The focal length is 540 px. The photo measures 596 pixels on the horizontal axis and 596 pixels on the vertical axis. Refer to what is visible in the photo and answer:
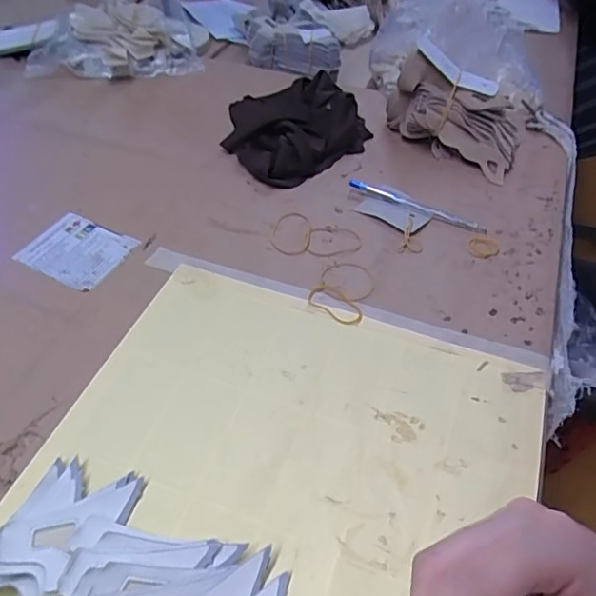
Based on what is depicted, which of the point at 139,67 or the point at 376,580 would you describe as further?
the point at 139,67

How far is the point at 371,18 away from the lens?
879 millimetres

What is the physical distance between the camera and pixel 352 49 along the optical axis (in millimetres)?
863

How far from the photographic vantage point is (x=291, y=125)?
574 mm

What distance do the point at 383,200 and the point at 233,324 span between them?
20.4cm

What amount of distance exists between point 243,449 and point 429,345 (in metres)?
0.17

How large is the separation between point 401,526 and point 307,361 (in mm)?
133

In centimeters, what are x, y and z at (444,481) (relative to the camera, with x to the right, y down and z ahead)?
(9.6, 12.0, 35.3)

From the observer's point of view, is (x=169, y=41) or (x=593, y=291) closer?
(x=169, y=41)

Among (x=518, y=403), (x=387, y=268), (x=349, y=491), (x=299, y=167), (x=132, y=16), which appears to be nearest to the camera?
(x=349, y=491)

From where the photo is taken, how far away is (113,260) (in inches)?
18.75

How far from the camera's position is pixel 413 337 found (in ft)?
1.41

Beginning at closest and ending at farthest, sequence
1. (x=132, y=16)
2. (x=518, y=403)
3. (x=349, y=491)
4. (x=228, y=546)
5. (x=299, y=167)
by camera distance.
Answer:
(x=228, y=546) < (x=349, y=491) < (x=518, y=403) < (x=299, y=167) < (x=132, y=16)

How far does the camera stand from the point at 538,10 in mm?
963

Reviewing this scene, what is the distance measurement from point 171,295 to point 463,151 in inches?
13.61

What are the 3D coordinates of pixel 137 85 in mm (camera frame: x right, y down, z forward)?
(-203, -270, 684)

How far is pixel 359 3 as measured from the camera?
0.91m

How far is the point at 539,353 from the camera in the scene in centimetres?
42.3

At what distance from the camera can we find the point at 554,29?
920 millimetres

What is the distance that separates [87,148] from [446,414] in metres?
0.47

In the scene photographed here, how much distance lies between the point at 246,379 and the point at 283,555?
4.94 inches

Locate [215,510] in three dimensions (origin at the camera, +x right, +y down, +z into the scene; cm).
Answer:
(-5.1, 13.3, 33.7)

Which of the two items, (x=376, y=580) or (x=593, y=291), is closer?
(x=376, y=580)
